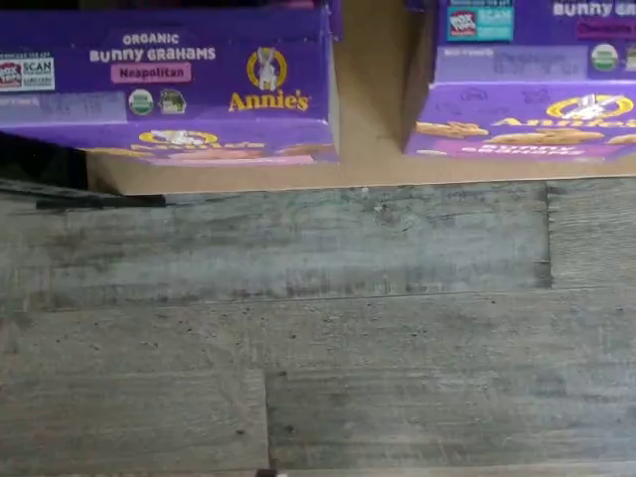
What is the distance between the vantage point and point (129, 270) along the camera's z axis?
518mm

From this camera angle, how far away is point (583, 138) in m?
0.322

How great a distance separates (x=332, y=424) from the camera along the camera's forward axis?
50.5 centimetres

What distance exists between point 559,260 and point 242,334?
10.62 inches

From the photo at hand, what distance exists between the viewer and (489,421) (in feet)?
1.625

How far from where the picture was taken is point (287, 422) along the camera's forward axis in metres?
0.508

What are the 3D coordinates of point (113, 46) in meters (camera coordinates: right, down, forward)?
(-0.083, -0.079, 0.234)

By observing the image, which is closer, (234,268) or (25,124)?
(25,124)

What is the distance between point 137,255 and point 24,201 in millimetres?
97

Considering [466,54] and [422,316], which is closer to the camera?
[466,54]

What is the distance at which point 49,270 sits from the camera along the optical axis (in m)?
0.523

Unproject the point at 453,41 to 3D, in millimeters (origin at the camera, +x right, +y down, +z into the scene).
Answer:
(48, -78, 227)

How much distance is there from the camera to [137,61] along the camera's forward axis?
234 millimetres

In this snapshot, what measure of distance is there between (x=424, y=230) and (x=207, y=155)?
0.223 m

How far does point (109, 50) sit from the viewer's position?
23.4 centimetres

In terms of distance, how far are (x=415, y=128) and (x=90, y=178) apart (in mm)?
253

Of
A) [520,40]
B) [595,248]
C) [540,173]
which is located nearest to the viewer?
[520,40]

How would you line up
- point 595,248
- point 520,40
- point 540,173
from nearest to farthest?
point 520,40 → point 540,173 → point 595,248

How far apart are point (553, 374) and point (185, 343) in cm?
30.7

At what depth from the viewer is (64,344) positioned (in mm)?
522

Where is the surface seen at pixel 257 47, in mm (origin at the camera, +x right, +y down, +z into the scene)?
(-26, -78, 232)

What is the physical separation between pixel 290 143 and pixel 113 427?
13.65 inches

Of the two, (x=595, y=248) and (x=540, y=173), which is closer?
(x=540, y=173)
